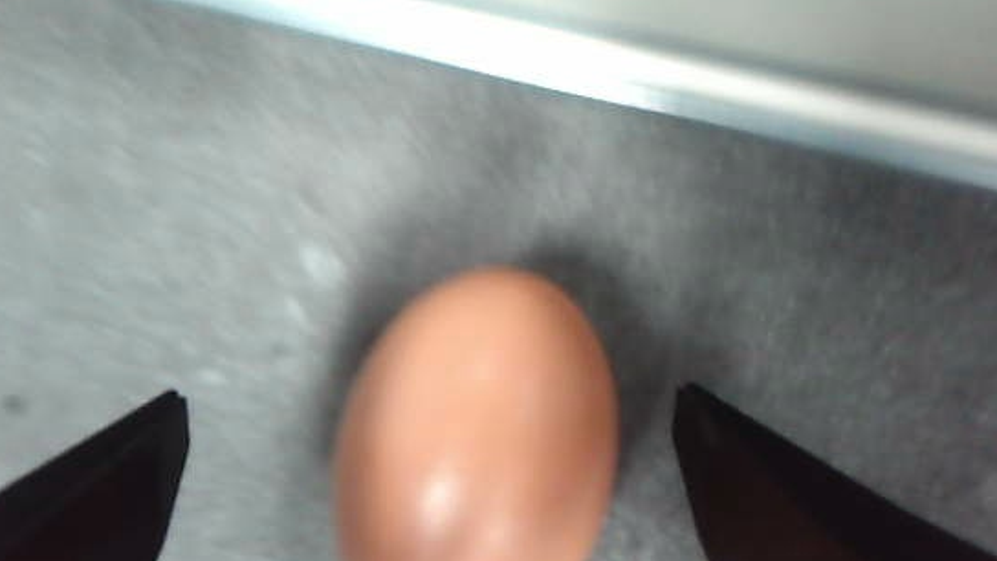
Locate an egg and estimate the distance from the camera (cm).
(475, 462), 12 centimetres
